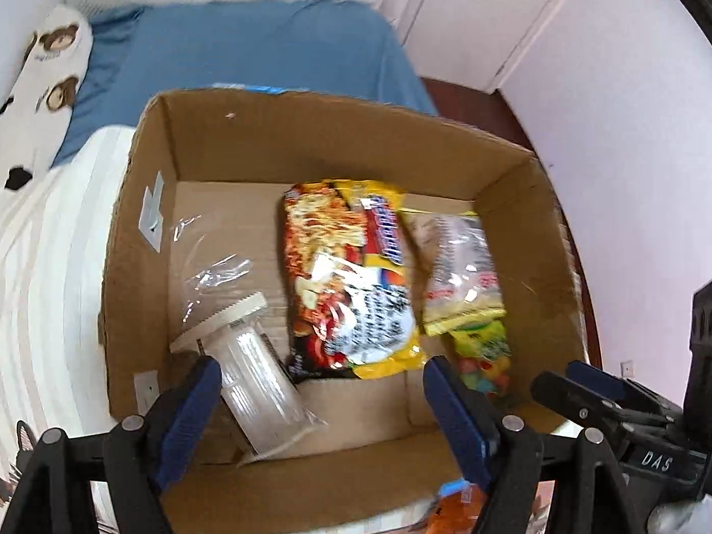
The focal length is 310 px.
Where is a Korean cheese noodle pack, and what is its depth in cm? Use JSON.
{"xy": [353, 319], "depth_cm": 23.2}
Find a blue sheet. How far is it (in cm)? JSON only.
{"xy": [324, 46], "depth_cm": 87.2}
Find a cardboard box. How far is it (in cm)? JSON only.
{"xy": [226, 153], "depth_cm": 21.9}
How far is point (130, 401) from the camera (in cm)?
14.1
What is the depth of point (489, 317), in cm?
26.9
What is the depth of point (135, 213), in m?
0.162
